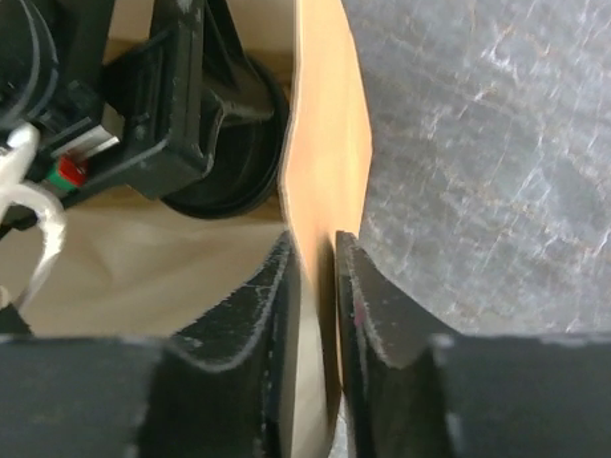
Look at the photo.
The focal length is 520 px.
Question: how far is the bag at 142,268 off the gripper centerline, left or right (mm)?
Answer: About 110 millimeters left, I think.

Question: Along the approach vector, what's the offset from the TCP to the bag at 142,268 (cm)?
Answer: 8.2 centimeters more.

